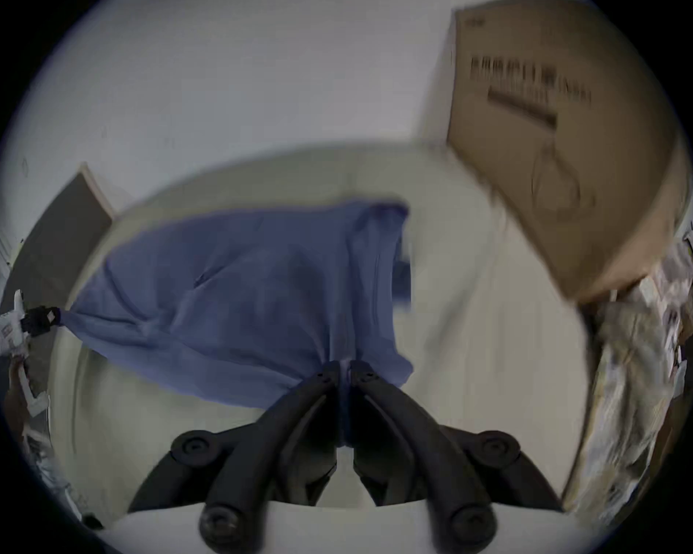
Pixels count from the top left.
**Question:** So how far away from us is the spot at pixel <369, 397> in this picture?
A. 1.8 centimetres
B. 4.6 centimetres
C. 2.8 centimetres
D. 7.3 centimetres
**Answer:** D

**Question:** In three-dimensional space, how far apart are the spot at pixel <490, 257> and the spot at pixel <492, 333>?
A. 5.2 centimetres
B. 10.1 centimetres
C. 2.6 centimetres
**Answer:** B

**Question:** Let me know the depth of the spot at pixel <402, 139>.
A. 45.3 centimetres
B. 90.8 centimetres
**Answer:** A

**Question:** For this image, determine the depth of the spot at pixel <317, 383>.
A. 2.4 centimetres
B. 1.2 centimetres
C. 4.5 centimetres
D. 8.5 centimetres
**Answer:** D

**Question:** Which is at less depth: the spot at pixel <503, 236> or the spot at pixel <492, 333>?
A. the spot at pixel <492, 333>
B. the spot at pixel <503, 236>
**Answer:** A

